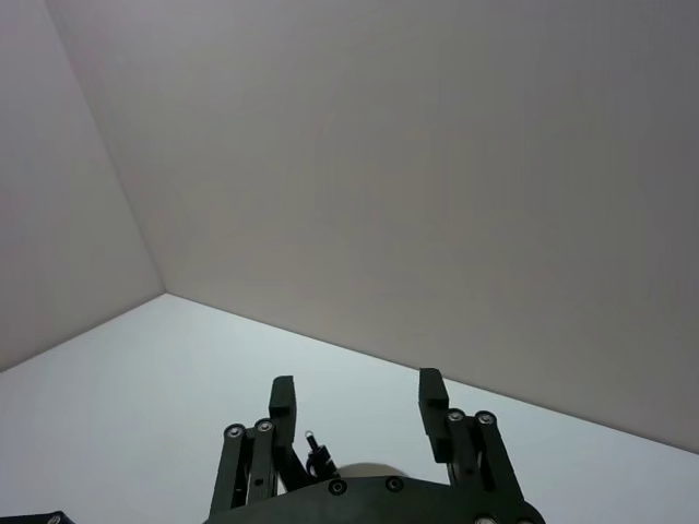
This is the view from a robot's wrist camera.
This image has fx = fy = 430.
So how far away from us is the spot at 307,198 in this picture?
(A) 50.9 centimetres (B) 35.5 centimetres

(A)

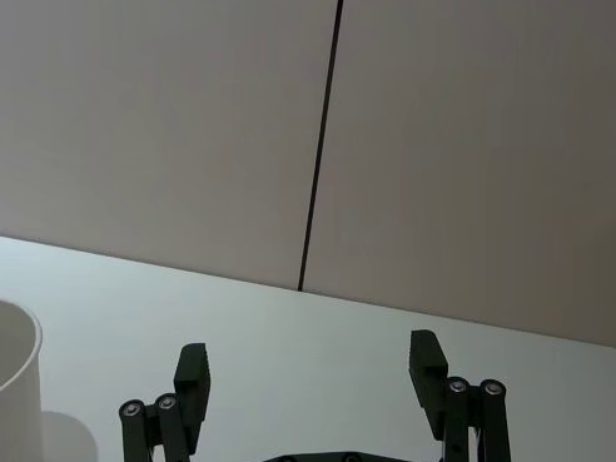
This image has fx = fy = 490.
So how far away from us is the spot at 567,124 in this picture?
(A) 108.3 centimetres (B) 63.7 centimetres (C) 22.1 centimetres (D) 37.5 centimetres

(D)

